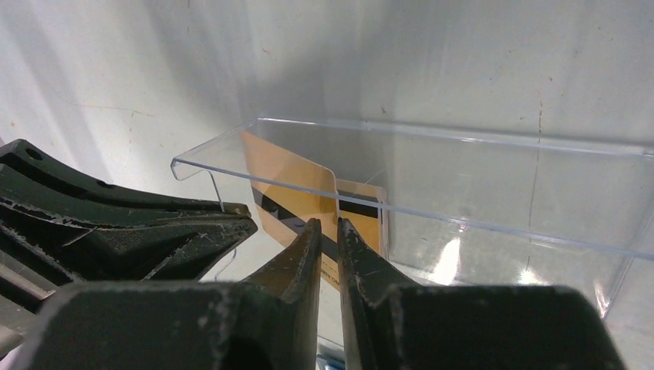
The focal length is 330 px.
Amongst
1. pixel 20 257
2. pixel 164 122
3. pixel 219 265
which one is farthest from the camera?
pixel 219 265

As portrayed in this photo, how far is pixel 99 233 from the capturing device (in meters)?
0.155

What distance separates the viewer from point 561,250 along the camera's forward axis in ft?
0.489

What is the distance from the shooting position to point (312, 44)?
160 millimetres

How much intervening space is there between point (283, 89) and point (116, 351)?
16.7 cm

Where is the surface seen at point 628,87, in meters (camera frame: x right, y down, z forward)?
(0.100, -0.033, 0.110)

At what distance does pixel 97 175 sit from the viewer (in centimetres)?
37.2

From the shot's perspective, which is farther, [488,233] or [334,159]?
[334,159]

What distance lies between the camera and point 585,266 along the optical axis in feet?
0.481

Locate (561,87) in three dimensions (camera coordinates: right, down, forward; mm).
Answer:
(84, -36, 119)

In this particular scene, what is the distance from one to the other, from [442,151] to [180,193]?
0.235 metres

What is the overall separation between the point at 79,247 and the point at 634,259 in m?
0.243

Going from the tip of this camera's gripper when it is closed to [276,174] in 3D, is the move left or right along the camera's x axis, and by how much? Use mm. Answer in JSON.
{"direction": "left", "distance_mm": 28}

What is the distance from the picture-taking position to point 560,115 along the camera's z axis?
0.406 feet

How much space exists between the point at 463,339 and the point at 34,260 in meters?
0.170

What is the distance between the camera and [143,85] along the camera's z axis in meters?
0.246

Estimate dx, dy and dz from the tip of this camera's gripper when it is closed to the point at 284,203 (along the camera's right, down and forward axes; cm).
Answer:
(-2.4, -0.8, 2.9)

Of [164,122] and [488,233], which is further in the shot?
[164,122]

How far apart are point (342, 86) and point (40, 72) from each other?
13.10 inches

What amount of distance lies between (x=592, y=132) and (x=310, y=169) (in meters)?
0.117

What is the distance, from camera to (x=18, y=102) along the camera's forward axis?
38.4 cm

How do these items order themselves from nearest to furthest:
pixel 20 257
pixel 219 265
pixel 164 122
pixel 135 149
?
pixel 20 257 → pixel 164 122 → pixel 135 149 → pixel 219 265

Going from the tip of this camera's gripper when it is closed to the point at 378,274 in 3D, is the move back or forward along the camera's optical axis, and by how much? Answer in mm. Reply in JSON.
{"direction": "back", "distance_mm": 66}

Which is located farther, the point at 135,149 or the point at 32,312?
the point at 135,149

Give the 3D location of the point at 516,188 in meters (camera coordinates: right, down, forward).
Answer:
(0.082, 0.001, 0.145)

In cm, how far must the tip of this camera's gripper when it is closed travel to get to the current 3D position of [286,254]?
5.1

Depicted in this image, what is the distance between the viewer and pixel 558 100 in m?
0.122
